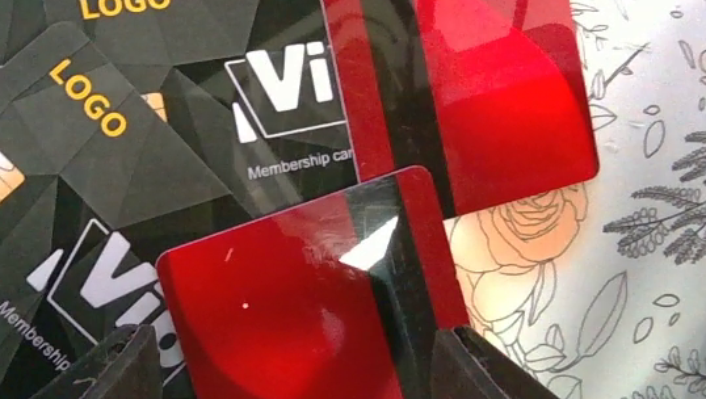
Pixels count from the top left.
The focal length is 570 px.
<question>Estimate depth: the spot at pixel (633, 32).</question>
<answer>Estimated at 129 millimetres.</answer>
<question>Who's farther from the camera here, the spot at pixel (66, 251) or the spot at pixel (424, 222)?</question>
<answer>The more distant is the spot at pixel (424, 222).</answer>
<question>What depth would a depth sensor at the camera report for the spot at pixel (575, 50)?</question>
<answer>About 124 millimetres from the camera.</answer>
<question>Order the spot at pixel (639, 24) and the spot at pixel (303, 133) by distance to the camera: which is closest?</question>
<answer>The spot at pixel (303, 133), it seems.</answer>
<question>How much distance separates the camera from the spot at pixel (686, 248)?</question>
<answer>It's about 138 millimetres away.</answer>
